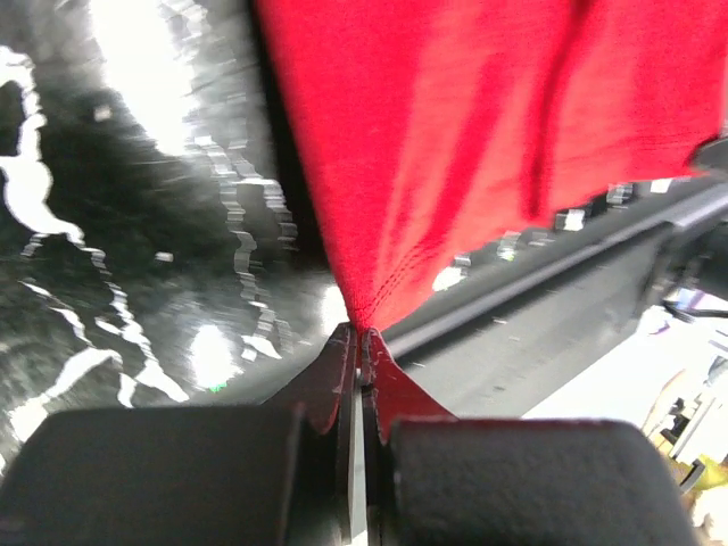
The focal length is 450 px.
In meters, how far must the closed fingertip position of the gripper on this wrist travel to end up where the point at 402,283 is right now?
0.02

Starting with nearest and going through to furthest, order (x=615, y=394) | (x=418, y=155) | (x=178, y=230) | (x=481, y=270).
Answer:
(x=178, y=230)
(x=418, y=155)
(x=481, y=270)
(x=615, y=394)

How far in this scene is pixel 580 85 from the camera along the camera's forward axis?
184mm

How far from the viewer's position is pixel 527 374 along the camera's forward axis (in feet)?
1.01

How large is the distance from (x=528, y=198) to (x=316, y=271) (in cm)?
10.6

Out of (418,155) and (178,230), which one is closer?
(178,230)

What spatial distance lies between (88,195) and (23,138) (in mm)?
17

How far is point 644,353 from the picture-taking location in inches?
19.44

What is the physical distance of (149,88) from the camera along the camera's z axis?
0.331 ft

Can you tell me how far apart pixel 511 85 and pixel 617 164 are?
10.4 centimetres

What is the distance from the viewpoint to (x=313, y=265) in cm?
15.5

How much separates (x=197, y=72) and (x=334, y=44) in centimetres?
3.6

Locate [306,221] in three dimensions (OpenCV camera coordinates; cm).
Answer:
(-1.9, -1.8, 14.4)

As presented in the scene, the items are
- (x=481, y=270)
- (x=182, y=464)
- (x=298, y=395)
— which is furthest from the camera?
(x=481, y=270)

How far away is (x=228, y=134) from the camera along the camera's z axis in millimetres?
116

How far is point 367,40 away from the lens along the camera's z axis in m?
0.12

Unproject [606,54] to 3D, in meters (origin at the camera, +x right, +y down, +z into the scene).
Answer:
(0.102, -0.094, 0.185)

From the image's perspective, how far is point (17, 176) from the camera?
0.09 m

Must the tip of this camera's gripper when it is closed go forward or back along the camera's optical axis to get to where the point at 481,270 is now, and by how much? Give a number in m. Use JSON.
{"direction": "forward", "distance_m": 0.070}

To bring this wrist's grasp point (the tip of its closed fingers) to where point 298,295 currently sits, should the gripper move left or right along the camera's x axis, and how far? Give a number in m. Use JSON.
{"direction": "left", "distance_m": 0.022}

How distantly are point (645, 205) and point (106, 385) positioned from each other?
1.122 feet

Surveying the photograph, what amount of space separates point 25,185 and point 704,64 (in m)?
0.29

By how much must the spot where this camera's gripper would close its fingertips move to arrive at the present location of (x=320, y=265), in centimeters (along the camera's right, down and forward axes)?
(-1.4, -2.3, 0.7)

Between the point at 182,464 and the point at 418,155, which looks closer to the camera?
the point at 182,464

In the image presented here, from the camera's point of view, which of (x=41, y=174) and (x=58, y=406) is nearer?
(x=41, y=174)

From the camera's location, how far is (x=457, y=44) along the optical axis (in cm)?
14.0

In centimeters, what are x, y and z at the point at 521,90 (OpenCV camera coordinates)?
(5.9, -7.1, 16.6)
